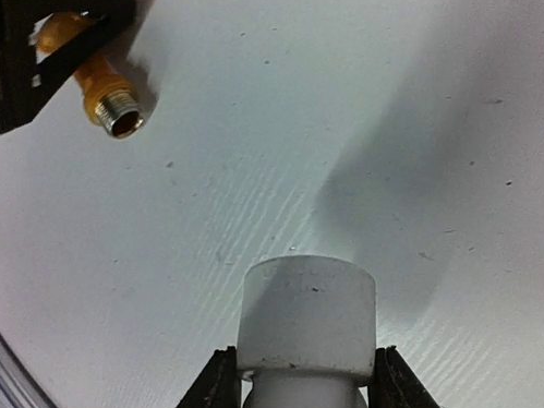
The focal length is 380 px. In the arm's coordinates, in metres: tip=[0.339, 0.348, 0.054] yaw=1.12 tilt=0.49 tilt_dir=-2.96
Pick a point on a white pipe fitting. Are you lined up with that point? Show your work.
White pipe fitting: pixel (305, 348)
Going straight down, the gripper lands at: (312, 367)
Offset right in the picture: about 0.002 m
Offset up in the picture: about 0.013 m
Picture right, in the arm's axes = (cos(yaw), sin(yaw)) = (cos(1.12), sin(1.12)) = (0.436, 0.900)
Picture up, in the arm's axes = (-sin(yaw), cos(yaw)) = (-0.900, 0.436)
Move = offset right * picture right + offset up * picture up = 0.002 * (0.436, 0.900) + 0.013 * (-0.900, 0.436) = (-0.011, 0.007) m
New position = tip + move = (0.339, 0.348) + (-0.011, 0.007) = (0.328, 0.355) m
Distance to move = sqrt((-0.011)^2 + 0.007^2) = 0.013 m
Lined up (within 0.02 m)? 0.013 < 0.02, so yes
